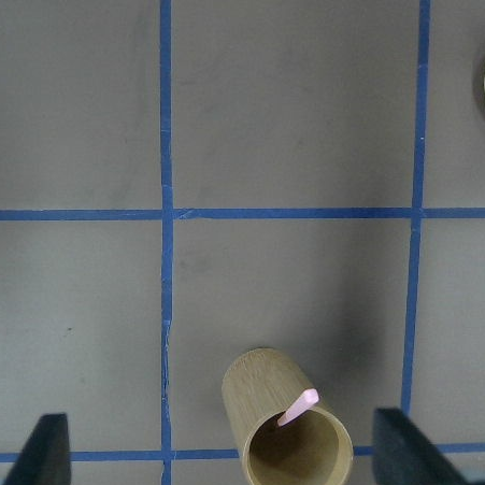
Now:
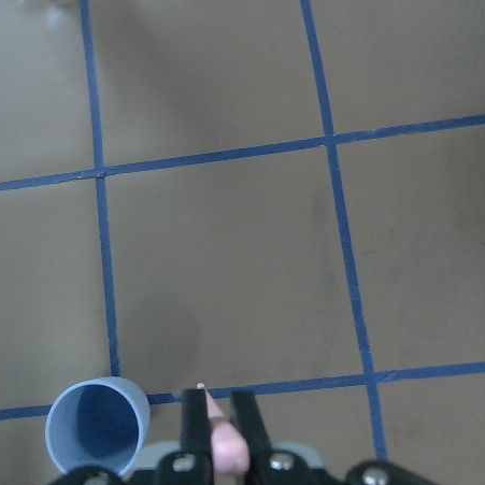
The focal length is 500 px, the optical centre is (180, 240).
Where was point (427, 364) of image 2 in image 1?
[225, 205]
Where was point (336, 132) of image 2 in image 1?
out of view
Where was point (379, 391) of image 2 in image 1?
[174, 228]
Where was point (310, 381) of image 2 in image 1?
[107, 211]
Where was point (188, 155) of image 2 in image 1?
out of view
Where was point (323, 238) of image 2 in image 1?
[141, 60]
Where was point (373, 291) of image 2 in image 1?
[185, 126]
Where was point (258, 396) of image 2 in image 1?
[53, 221]
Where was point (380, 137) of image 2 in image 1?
out of view
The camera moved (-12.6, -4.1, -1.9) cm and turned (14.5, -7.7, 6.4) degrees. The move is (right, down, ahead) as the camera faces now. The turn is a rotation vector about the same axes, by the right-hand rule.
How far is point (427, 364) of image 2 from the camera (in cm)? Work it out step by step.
Same point in image 1: (225, 205)
Lens distortion: small
Corrected for the turn = (225, 205) rotated by (-14.5, 7.7, -6.4) degrees = (298, 324)
Disparity in x = 298 - 427 = -129 px
Pixels from centre = 298 - 180 = 118 px
Depth = (focal length * move right - pixels from centre * move ahead) / disparity = (500 * (-12.6) - 118 * (-1.9)) / (-129) = (-6300 - (-224.2)) / (-129) = -6075.8 / (-129) = 47.1 cm
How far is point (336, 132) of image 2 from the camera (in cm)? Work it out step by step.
Same point in image 1: out of view, so can't triangulate
Depth ≈ 50.9 cm
